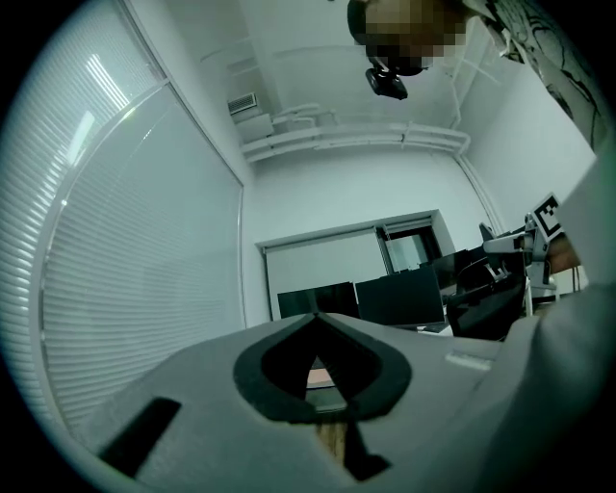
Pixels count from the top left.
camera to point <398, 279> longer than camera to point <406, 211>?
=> No.
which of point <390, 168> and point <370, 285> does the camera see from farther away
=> point <390, 168>
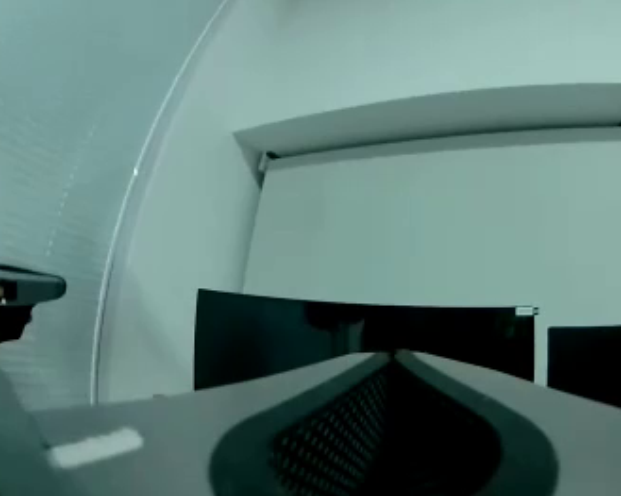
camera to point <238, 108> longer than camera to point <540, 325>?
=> Yes.
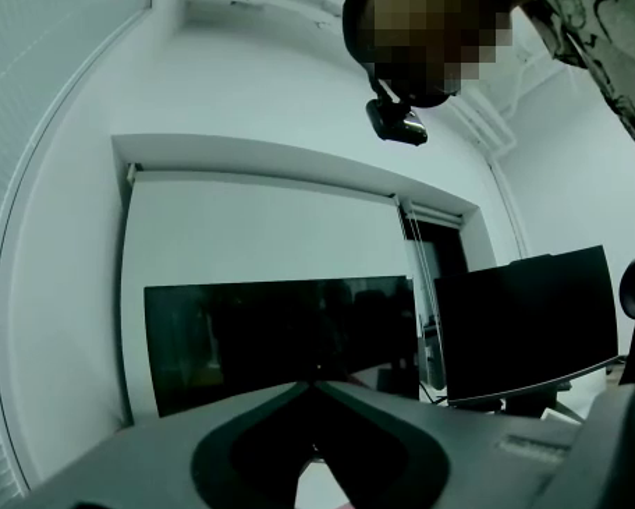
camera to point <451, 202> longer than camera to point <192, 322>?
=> Yes.
